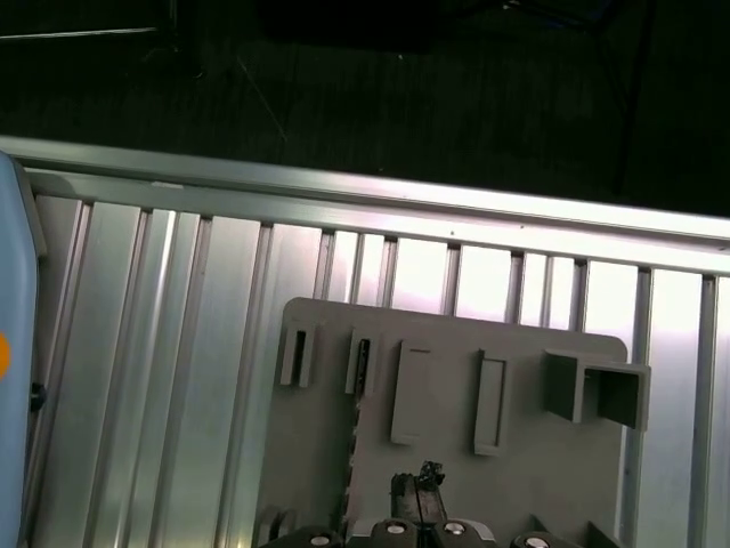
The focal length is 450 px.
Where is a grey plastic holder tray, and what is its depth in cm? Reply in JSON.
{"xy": [520, 410], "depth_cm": 26.8}
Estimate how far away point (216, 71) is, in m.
1.085
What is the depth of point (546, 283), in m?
0.281
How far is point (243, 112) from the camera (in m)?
1.075
